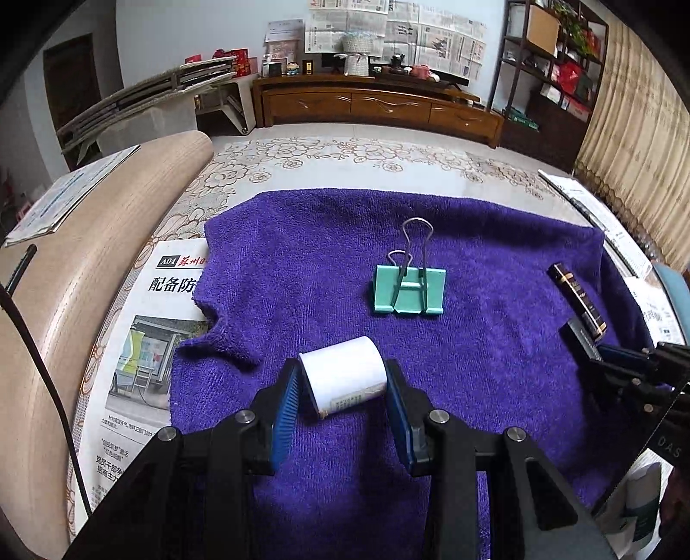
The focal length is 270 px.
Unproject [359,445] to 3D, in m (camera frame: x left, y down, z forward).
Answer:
(-0.009, 0.066, 0.108)

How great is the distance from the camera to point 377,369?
0.10m

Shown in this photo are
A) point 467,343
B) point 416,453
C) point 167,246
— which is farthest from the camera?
point 167,246

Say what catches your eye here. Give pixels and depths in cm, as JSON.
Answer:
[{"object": "purple towel", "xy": [475, 371], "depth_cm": 13.0}, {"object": "white roll", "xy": [344, 378], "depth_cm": 10.0}]

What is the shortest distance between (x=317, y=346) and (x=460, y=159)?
34.7cm

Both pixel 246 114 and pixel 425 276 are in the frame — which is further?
pixel 246 114

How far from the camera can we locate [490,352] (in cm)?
13.6

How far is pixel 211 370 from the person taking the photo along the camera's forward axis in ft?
0.31

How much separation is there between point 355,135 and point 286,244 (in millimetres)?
1611

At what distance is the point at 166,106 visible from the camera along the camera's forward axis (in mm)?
701

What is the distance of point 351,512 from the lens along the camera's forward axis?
8.8 centimetres

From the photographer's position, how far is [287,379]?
9.9 cm

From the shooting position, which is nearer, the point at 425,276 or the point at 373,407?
the point at 373,407

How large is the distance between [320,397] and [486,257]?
16.6 centimetres

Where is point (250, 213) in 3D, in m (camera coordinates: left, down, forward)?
(0.057, -0.055, 0.155)

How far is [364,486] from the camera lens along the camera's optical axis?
0.316ft

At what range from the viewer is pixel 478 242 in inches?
7.46

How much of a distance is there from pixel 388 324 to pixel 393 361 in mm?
37
